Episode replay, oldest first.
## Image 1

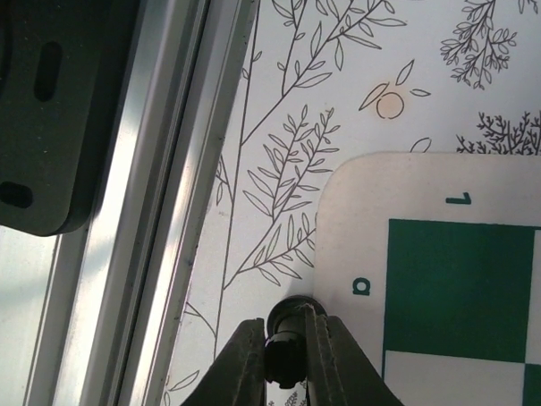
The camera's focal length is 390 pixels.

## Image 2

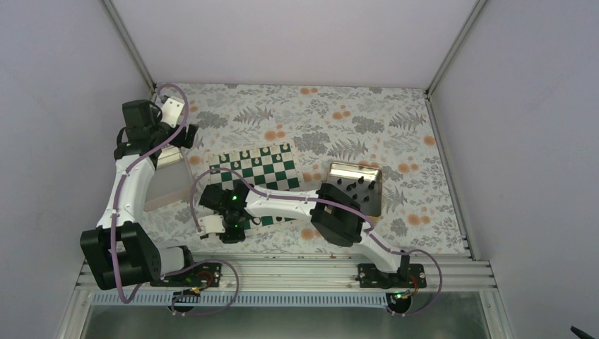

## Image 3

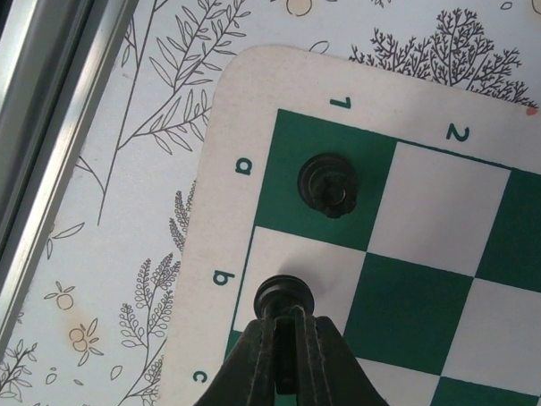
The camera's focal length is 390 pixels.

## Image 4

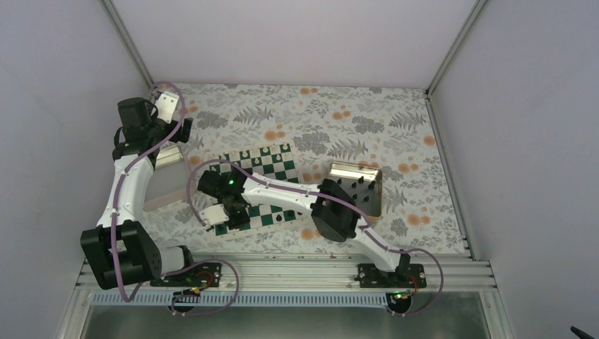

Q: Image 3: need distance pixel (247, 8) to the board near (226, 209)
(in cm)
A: approximately 6.1 centimetres
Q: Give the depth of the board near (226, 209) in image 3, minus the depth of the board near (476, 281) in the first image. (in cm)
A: 2.2 centimetres
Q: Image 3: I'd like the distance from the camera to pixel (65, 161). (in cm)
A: approximately 12.4 centimetres
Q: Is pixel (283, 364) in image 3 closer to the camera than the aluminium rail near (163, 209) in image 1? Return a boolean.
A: true
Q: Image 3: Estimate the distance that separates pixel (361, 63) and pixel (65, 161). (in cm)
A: approximately 9.7 centimetres
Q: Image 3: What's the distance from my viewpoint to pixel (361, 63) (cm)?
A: approximately 11.4 centimetres
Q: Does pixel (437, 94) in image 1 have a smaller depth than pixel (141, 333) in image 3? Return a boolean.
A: true
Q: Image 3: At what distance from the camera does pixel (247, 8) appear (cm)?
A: approximately 11.3 centimetres
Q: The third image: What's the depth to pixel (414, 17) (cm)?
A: approximately 11.1 centimetres
